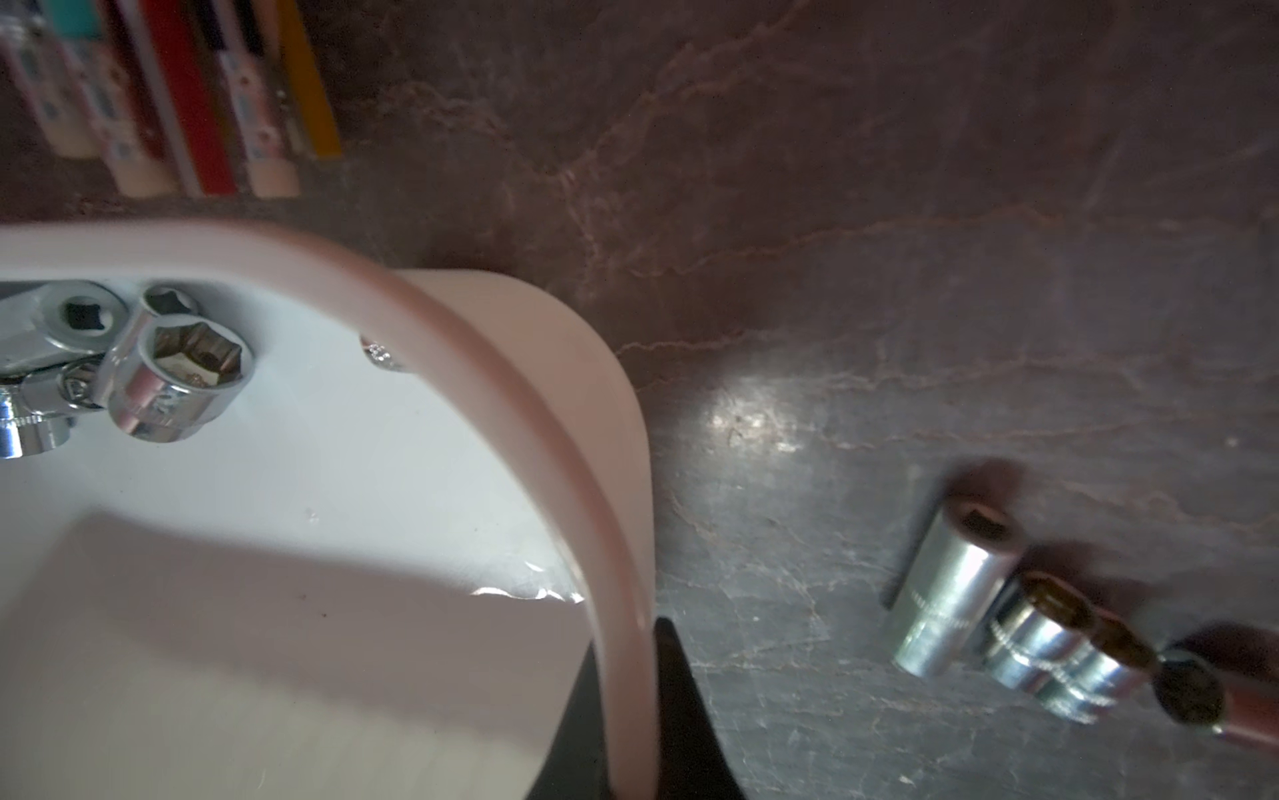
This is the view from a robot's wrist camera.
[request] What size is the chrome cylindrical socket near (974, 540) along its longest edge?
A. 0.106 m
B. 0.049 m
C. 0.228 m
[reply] B
